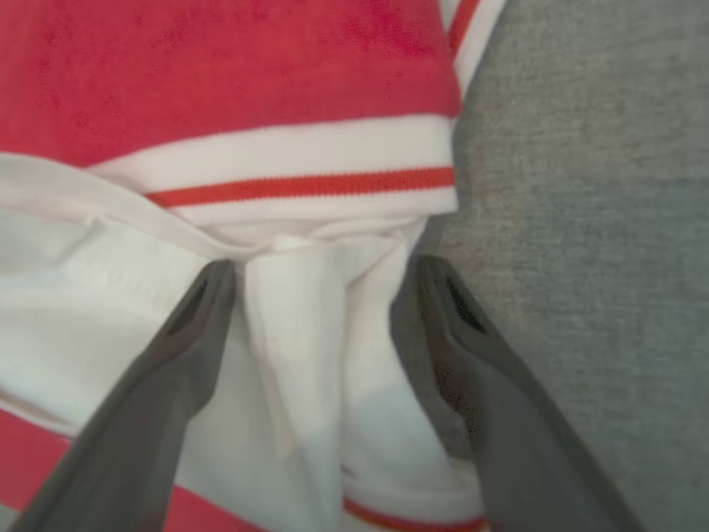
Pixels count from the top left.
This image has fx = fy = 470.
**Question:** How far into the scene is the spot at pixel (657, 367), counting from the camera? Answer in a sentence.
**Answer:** The range from the camera to the spot at pixel (657, 367) is 4 in.

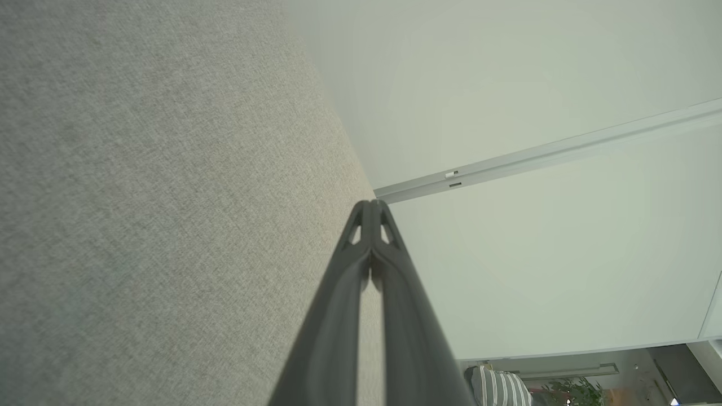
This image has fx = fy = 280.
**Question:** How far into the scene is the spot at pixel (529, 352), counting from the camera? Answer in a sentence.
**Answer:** The range from the camera to the spot at pixel (529, 352) is 41 in.

